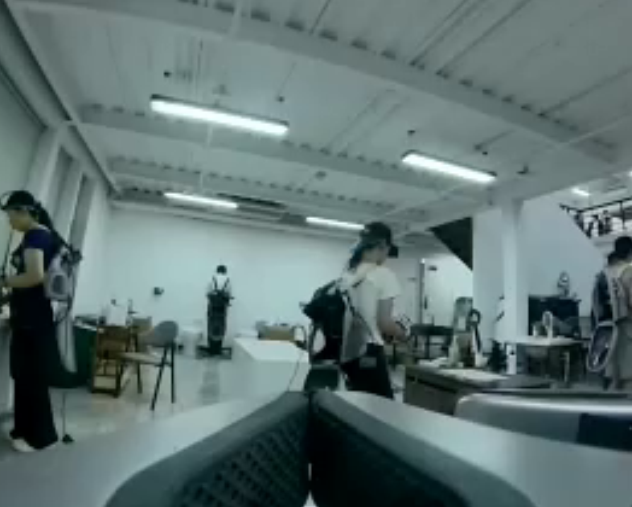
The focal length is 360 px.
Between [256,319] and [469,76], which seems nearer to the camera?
[469,76]

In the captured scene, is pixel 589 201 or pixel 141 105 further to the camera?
pixel 589 201

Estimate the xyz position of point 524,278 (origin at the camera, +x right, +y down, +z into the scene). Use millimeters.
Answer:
(2922, 400, 4790)

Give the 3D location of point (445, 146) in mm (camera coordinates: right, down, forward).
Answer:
(1529, -1245, 4062)

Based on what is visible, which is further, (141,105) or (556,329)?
(556,329)

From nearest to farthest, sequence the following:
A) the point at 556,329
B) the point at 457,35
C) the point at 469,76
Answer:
the point at 457,35 → the point at 469,76 → the point at 556,329

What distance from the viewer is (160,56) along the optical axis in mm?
2632

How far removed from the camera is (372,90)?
301.1 centimetres

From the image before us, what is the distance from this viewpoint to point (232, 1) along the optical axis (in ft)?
6.67

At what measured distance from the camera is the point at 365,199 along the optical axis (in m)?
5.53

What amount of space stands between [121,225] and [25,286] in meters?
3.37

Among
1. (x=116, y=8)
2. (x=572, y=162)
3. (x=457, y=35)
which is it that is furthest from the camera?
(x=572, y=162)

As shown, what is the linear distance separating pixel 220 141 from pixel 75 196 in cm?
227.0

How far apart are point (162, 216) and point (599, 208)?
6.46m

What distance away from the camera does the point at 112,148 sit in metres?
4.65

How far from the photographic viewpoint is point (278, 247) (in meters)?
5.62

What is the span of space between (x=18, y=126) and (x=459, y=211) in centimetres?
558.5

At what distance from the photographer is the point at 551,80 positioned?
2598mm

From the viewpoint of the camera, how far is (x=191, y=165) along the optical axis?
16.684 ft

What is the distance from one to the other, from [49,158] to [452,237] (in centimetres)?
537.8

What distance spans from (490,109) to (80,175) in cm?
508.3

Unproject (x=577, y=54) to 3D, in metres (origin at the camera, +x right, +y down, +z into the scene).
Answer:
(2.021, -1.464, 2.210)

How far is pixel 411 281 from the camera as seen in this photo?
544.0 centimetres
